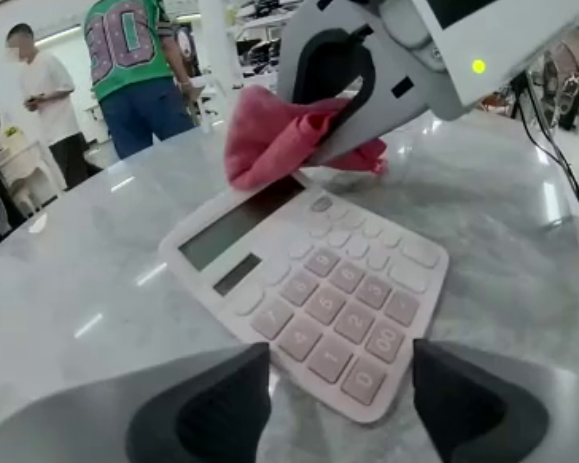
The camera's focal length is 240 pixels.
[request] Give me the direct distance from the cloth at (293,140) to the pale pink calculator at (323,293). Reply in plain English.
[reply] Looks like 83 mm.
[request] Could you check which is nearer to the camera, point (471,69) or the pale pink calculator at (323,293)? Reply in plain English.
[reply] That's point (471,69).
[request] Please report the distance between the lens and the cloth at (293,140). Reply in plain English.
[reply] That's 126 mm.
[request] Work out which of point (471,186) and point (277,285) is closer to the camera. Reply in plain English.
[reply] Looks like point (277,285).
